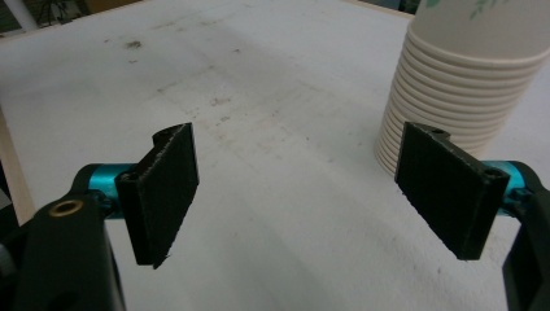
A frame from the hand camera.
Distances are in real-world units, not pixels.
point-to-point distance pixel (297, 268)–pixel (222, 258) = 4.7 centimeters
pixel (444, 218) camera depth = 8.5 centimeters
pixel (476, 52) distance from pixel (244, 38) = 32.1 centimeters
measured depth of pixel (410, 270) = 16.4 centimeters
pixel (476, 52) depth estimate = 13.7 centimeters
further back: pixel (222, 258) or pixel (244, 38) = pixel (244, 38)
